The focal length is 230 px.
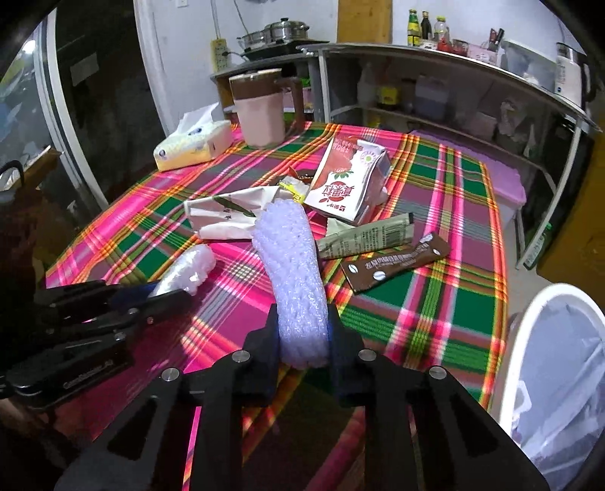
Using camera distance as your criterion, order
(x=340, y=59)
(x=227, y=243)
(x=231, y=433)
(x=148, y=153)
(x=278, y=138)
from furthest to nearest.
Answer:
(x=148, y=153), (x=340, y=59), (x=278, y=138), (x=227, y=243), (x=231, y=433)

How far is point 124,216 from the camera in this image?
28.7 centimetres

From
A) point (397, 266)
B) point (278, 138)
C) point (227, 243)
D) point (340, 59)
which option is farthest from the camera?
point (340, 59)

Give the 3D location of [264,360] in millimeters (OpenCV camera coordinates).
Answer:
(-13, 39, 77)

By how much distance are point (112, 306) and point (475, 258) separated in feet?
0.970

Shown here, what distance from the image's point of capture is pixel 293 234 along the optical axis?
14.2 centimetres

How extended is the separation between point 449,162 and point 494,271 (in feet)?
0.697

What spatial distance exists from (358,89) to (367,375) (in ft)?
4.009

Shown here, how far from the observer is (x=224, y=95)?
1.126 meters

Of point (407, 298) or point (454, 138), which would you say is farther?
point (454, 138)

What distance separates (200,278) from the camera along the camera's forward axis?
162 mm

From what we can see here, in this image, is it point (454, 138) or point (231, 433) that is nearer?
point (231, 433)

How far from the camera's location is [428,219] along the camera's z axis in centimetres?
20.4

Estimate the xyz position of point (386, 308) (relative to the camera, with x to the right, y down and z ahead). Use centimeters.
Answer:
(5.9, 3.8, 14.9)

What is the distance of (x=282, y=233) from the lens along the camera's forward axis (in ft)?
0.477

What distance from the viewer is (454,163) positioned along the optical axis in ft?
0.916

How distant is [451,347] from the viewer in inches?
4.76

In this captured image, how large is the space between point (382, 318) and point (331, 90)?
1.018m

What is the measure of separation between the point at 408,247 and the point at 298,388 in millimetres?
141

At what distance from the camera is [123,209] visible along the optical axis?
30.4 cm

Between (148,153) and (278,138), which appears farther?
(148,153)

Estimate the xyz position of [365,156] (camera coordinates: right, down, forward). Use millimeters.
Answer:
(54, -82, 179)

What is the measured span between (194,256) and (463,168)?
365 mm
